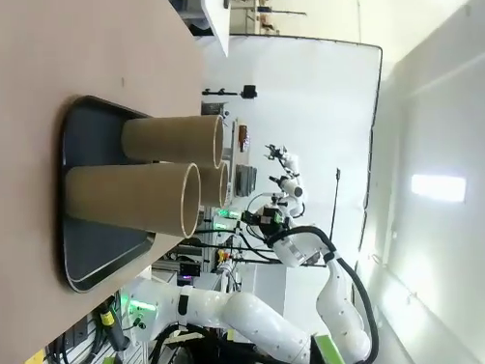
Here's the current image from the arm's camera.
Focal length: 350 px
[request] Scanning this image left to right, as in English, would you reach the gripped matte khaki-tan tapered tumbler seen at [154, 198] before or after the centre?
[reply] Before.
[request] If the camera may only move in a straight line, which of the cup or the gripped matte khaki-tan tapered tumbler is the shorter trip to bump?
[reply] The gripped matte khaki-tan tapered tumbler.
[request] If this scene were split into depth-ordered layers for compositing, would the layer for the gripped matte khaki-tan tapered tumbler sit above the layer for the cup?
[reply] Yes.
